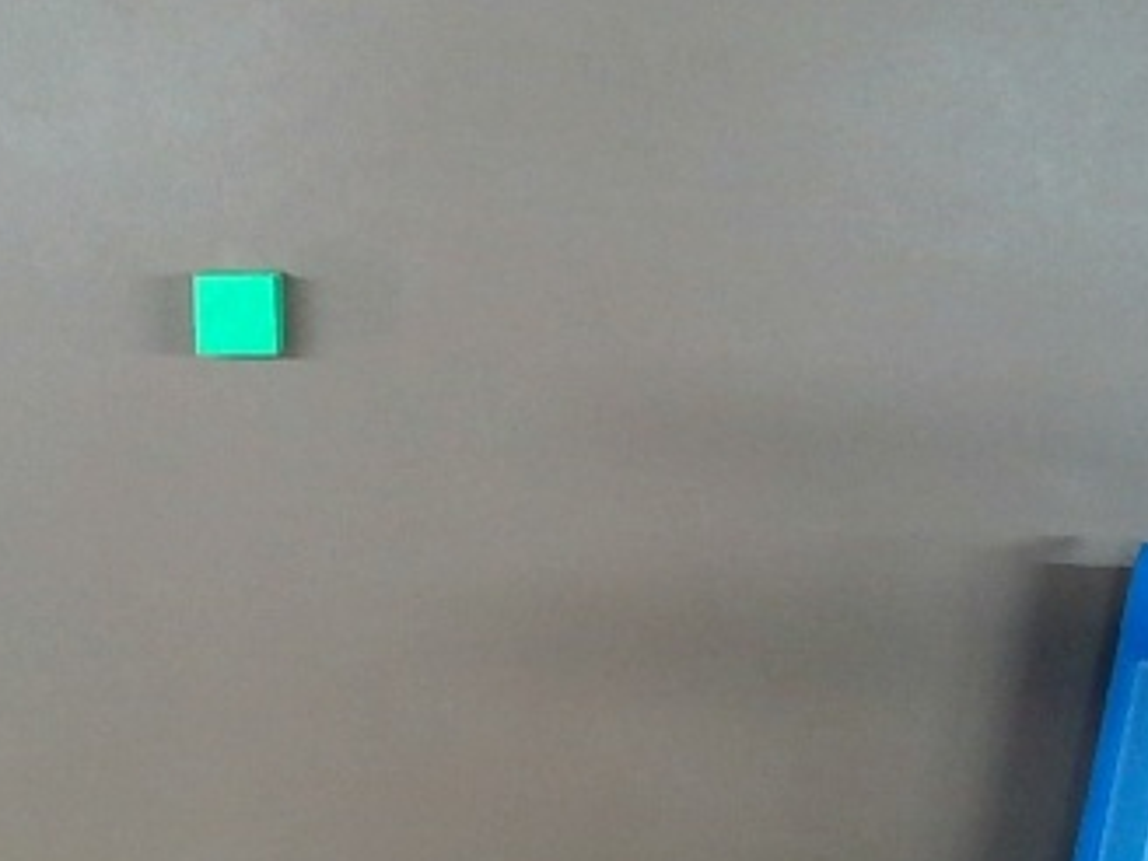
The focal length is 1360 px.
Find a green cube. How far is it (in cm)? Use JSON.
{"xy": [239, 316], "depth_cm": 57.4}
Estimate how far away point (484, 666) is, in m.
0.641
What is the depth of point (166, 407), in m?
0.620
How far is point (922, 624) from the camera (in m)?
0.634
